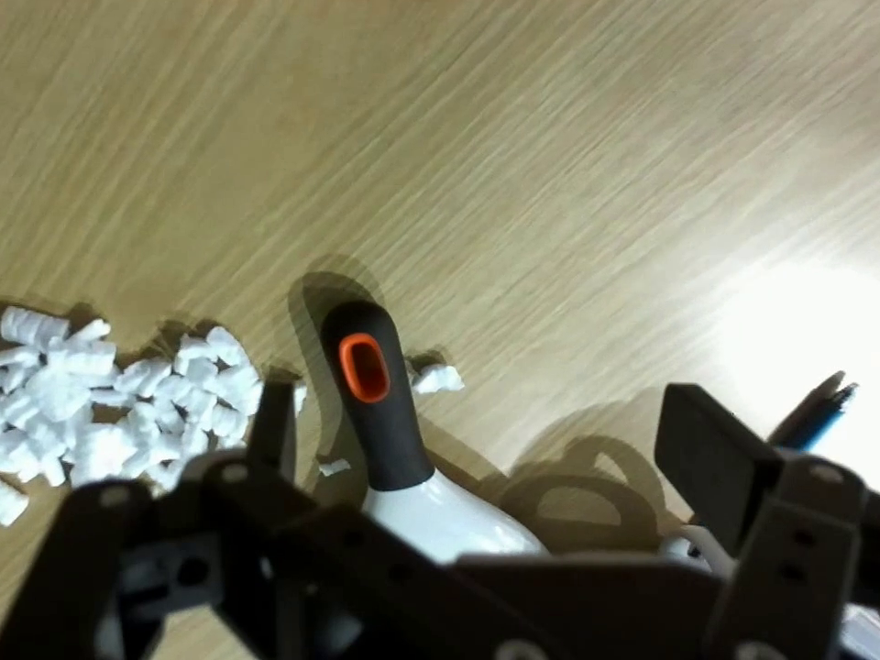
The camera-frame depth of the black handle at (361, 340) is 31.7 cm.
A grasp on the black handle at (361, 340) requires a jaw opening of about 3.4 cm.
